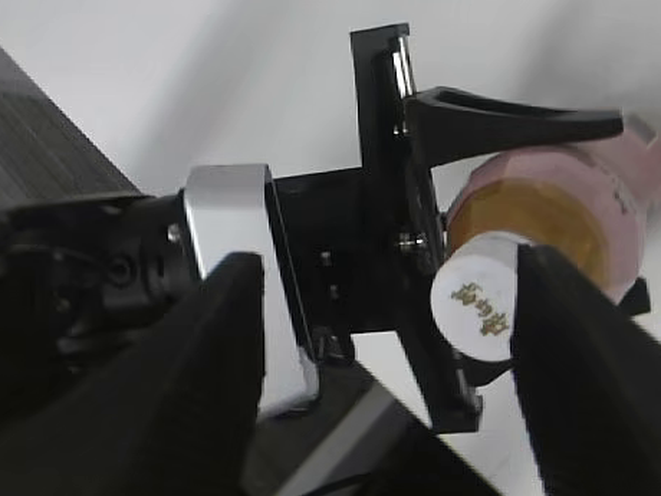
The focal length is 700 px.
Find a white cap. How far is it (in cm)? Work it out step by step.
Location: (474, 283)
Opposite edges: (465, 353), (486, 231)
Span in the image = √((486 - 465)² + (353 - 231)²) = 124 px
Real span ≈ 3.2 cm
Distance from the camera = focal length × real span / span in the image = 700 × 3.2 / 124 = 18.1 cm
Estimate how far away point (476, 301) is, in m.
0.177
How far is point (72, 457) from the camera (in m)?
0.065
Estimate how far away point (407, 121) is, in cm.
24.6
